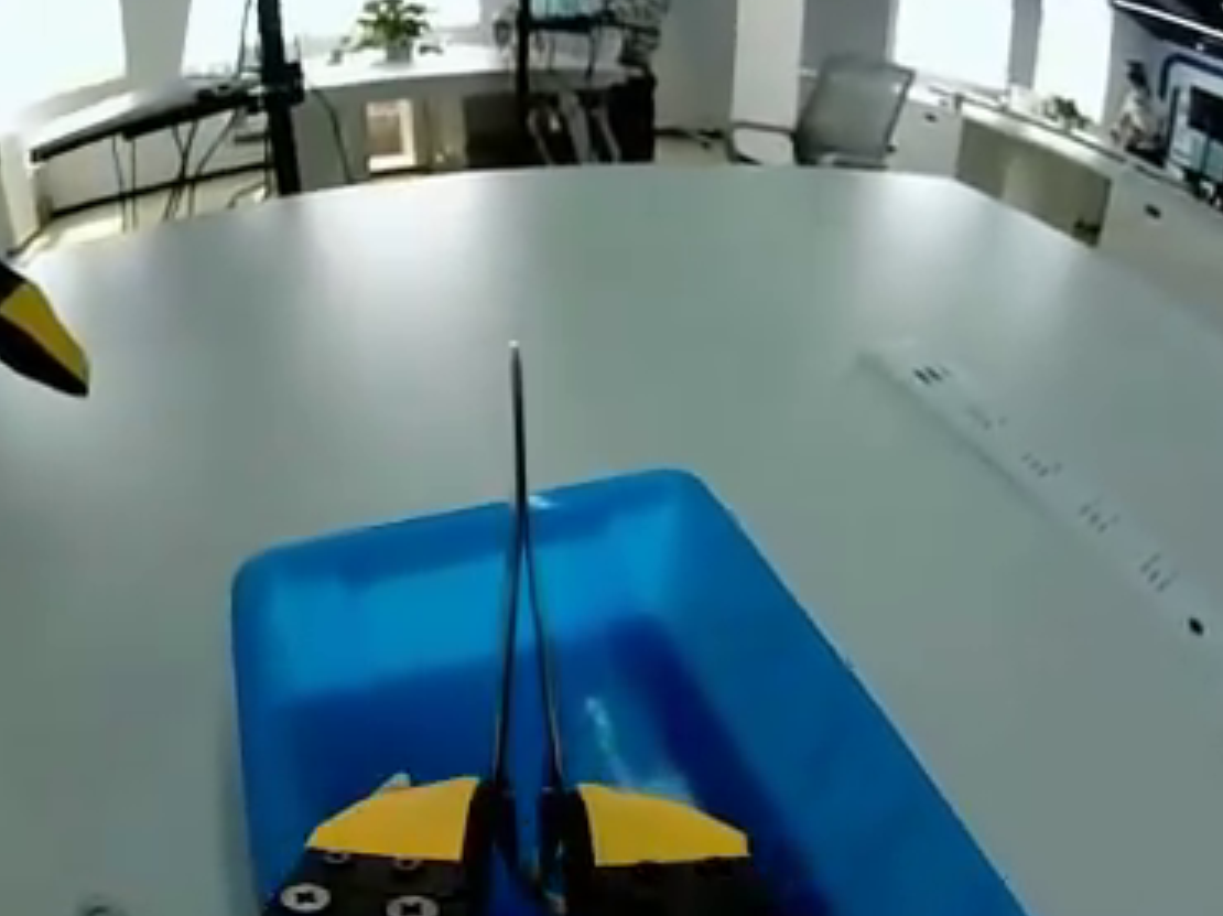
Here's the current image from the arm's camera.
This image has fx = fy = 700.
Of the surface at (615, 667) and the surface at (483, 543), the surface at (483, 543) is higher.
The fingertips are 3.9 cm off the work surface.
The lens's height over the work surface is 16.4 cm.
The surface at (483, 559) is 4.0 cm above the work surface.
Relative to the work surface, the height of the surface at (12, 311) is 9.2 cm.
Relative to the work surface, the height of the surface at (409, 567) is 4.3 cm.
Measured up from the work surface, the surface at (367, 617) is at 3.1 cm.
